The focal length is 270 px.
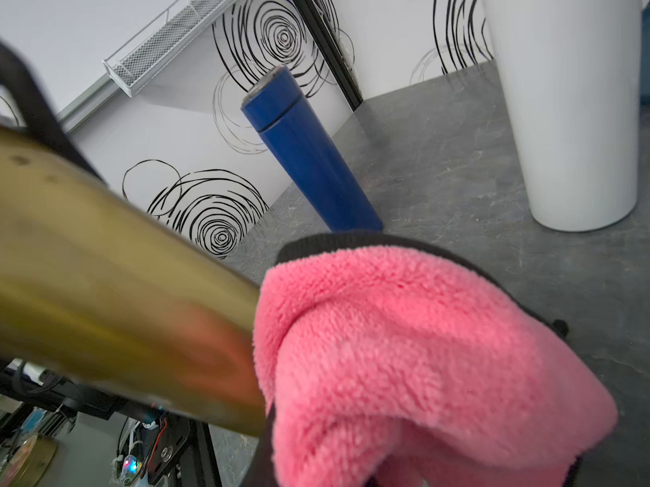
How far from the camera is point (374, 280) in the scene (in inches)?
2.76

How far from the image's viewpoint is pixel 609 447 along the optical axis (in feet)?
0.517

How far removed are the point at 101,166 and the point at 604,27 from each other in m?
0.727

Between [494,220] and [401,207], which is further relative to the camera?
[401,207]

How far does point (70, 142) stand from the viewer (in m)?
0.097

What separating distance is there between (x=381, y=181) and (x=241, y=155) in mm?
405

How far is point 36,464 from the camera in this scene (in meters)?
0.486

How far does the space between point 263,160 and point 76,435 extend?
0.688m

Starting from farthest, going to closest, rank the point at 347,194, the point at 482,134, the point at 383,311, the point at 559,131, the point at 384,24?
the point at 384,24 → the point at 482,134 → the point at 347,194 → the point at 559,131 → the point at 383,311

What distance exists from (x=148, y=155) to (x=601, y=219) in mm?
723

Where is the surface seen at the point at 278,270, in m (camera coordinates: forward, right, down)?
(0.076, -0.013, 0.007)

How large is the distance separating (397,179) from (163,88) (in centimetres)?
53.6

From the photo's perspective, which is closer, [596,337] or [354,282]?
[354,282]

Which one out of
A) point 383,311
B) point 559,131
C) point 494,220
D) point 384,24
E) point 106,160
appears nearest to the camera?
point 383,311

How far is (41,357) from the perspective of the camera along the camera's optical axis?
0.075 metres

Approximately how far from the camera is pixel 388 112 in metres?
0.625

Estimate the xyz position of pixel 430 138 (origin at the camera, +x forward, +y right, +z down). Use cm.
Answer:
(45.5, 17.2, -16.0)

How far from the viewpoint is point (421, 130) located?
49.1 cm

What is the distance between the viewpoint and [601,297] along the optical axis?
0.201m

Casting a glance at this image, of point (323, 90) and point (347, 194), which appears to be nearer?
point (347, 194)

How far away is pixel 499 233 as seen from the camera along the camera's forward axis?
276 mm

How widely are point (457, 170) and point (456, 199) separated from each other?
5.5cm

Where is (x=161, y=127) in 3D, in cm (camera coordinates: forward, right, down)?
(58.6, -36.6, -24.2)
